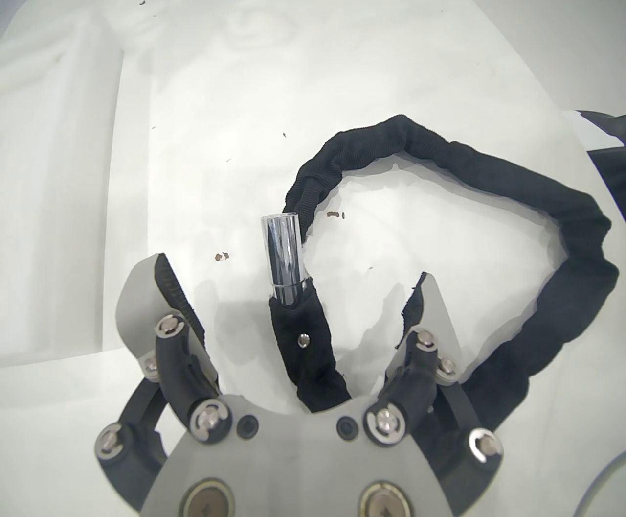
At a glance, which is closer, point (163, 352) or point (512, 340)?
point (163, 352)

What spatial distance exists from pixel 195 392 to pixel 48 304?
124mm

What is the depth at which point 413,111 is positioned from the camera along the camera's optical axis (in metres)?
0.178

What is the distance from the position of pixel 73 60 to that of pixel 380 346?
1.037ft

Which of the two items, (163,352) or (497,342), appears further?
(497,342)

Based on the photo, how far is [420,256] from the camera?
0.146 m

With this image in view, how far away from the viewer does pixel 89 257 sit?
6.01 inches

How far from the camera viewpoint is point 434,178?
161 millimetres

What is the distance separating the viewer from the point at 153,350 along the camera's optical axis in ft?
0.261

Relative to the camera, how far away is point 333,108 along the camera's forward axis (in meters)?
0.183

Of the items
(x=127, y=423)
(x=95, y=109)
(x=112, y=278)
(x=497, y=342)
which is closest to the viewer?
(x=127, y=423)

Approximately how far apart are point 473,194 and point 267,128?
0.158 m

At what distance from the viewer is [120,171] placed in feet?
0.592

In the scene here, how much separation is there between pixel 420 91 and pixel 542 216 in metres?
0.131

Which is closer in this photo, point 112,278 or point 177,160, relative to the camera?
point 112,278

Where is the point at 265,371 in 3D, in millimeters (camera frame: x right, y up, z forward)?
(-19, -63, 134)

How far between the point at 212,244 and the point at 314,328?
0.090m

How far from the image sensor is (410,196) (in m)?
0.158

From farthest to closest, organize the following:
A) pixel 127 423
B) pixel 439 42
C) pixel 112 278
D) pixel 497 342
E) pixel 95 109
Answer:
1. pixel 439 42
2. pixel 95 109
3. pixel 112 278
4. pixel 497 342
5. pixel 127 423

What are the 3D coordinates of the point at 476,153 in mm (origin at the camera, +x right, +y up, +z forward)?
(115, 71, 147)

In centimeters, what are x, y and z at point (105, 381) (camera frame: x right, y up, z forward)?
(-12.0, -7.3, 13.7)

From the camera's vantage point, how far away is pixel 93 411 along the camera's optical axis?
13.2 centimetres

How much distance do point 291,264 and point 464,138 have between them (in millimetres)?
167
